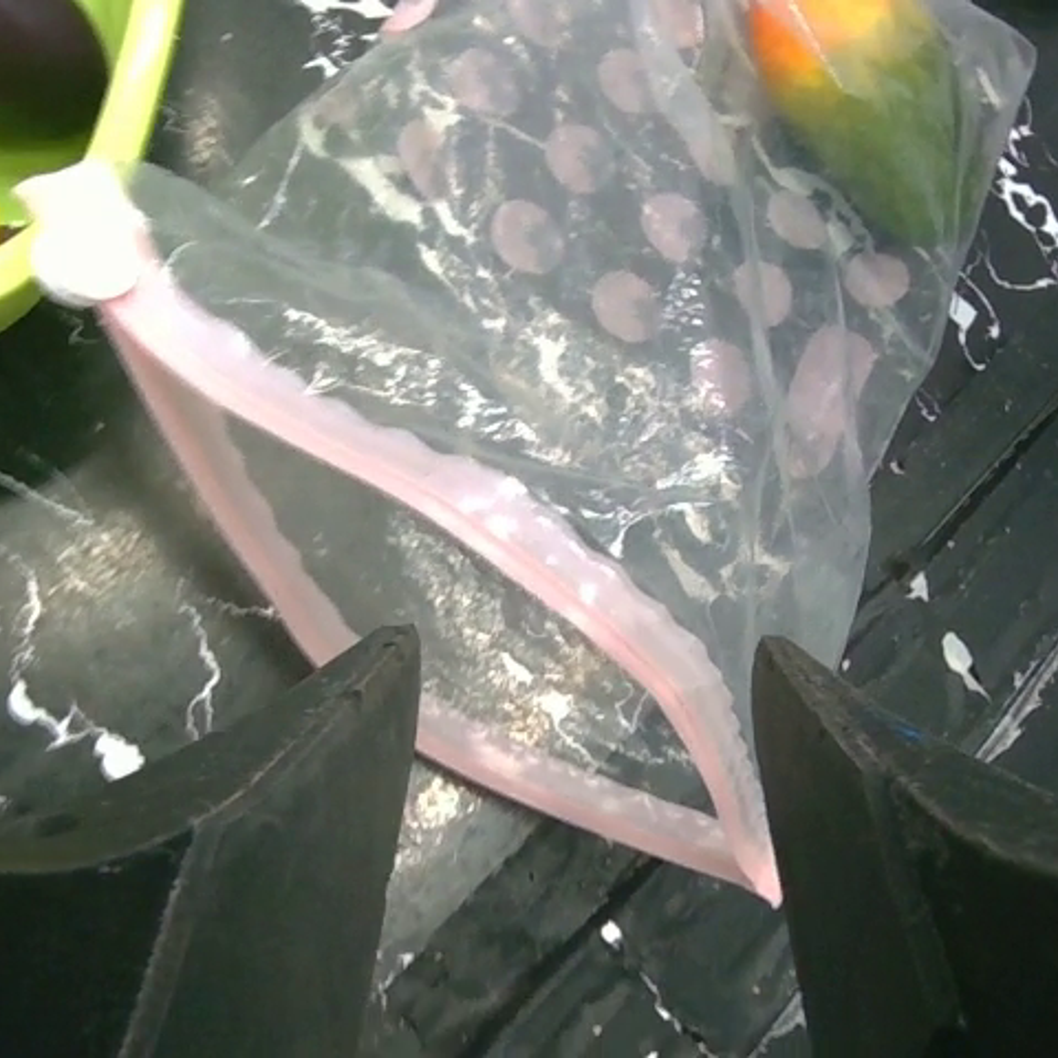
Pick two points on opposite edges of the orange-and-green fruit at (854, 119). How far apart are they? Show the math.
True size: about 6.1 cm
Edges: (798, 141), (959, 80)
Size in the image = sqrt((959 - 798)^2 + (141 - 80)^2) = 172 px
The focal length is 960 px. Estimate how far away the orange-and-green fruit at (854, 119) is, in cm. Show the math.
Depth = focal length * true size / size in the image = 960 * 6.1 / 172 = 34.0 cm
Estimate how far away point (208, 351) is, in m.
0.166
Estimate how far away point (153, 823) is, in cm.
7.4
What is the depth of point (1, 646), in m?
0.232
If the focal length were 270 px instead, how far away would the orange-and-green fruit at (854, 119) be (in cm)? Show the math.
Depth = focal length * true size / size in the image = 270 * 6.1 / 172 = 9.6 cm
